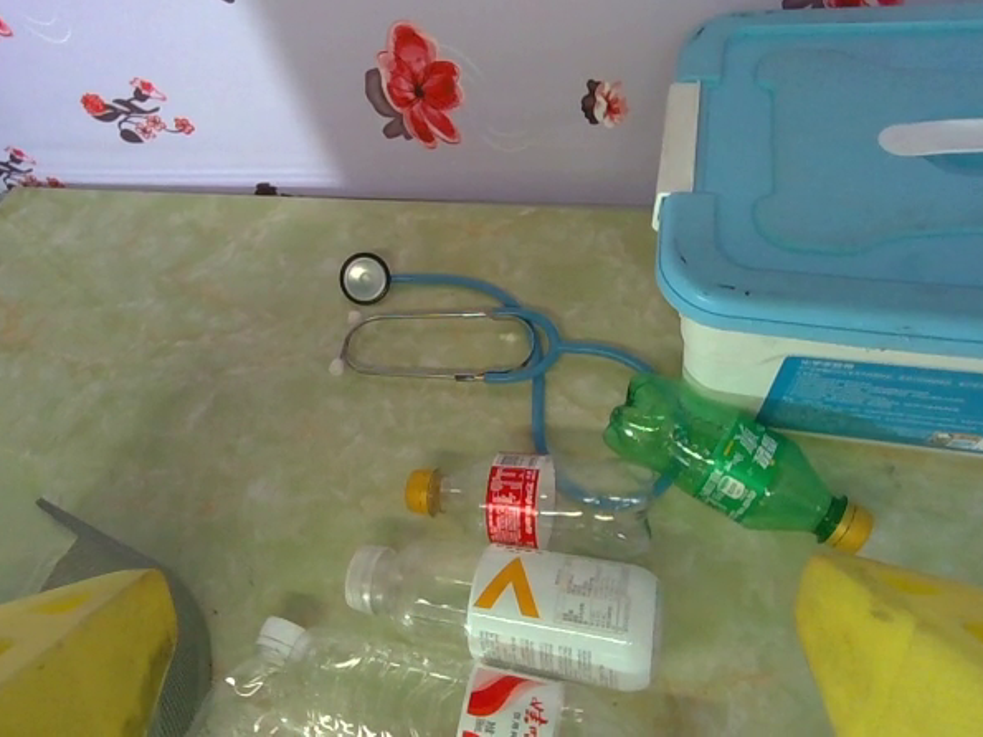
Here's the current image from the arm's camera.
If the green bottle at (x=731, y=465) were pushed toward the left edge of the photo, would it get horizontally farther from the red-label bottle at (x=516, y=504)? no
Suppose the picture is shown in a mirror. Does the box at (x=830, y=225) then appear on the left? yes
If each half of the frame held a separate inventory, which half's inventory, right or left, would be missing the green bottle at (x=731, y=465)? left
